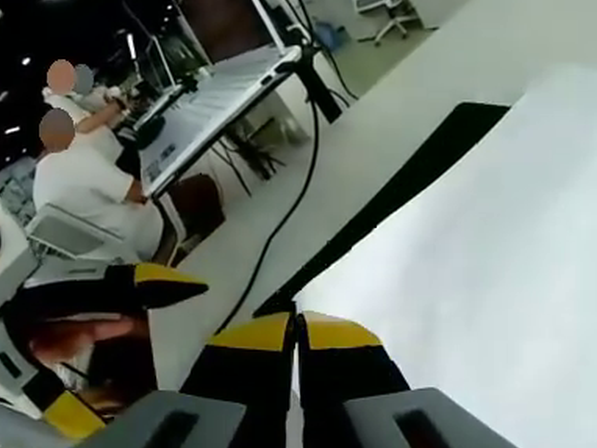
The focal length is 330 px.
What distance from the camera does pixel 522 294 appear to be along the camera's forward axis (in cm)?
16.1

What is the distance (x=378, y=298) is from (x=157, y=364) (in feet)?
0.81

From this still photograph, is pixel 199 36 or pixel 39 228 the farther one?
pixel 39 228

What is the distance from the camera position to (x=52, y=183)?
3.358ft

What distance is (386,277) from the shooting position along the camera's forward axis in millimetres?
232

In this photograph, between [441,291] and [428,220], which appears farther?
[428,220]

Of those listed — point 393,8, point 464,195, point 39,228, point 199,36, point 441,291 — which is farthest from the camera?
point 393,8

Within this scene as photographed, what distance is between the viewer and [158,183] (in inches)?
13.68

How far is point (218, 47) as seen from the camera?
0.51m

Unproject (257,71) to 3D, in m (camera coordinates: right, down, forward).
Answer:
(-0.053, -0.193, 0.385)

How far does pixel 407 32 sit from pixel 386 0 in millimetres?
395

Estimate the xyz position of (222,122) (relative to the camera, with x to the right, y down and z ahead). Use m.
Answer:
(-0.088, -0.117, 0.363)

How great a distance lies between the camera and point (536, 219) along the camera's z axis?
18.4 cm

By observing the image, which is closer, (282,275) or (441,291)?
(441,291)

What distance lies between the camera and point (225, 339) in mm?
91

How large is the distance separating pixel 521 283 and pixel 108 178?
53.28 inches

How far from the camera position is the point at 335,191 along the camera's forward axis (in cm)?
35.4

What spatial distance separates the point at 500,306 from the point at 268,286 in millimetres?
204

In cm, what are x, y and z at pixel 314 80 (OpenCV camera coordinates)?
(3.1, -25.7, 55.4)

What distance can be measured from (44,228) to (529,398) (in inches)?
54.25

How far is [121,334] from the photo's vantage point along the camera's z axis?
0.21m

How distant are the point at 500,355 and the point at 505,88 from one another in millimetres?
289

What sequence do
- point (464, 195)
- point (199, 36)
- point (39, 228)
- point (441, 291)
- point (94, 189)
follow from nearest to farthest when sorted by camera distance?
point (441, 291) < point (464, 195) < point (199, 36) < point (39, 228) < point (94, 189)
